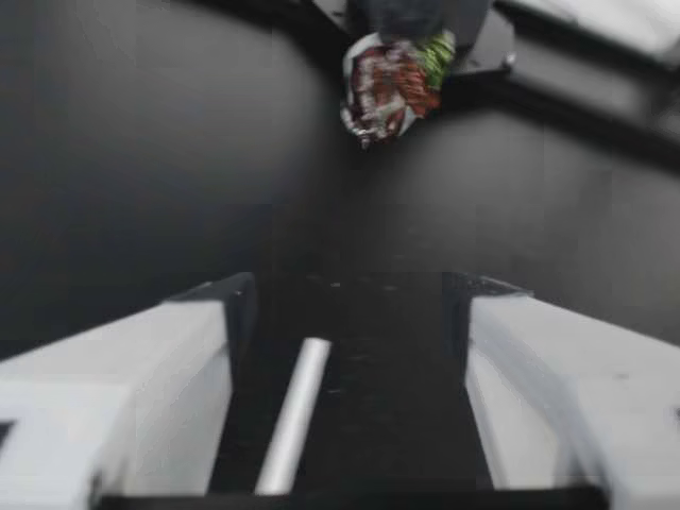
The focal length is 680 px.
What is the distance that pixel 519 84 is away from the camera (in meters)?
0.61

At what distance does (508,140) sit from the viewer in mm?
563

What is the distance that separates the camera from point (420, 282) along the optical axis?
419 mm

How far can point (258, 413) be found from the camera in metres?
0.32

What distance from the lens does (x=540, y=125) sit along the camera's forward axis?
595mm

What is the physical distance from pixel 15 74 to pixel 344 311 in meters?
0.28

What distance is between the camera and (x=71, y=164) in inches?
15.96

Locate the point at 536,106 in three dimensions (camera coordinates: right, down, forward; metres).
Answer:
(0.159, -0.132, 0.617)

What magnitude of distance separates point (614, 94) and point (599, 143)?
109 millimetres

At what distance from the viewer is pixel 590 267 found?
478 millimetres

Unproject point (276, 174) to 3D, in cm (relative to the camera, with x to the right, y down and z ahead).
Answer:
(-5.6, -5.1, 45.1)

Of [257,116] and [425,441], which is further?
[257,116]

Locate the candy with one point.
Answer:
[392,74]

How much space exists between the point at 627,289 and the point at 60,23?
0.46m

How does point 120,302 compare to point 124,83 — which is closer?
point 120,302

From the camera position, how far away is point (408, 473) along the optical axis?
0.33m

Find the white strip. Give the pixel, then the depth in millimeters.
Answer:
[295,408], 331 millimeters

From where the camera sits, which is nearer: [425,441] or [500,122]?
[425,441]

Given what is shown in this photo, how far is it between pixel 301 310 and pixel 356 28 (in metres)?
0.30
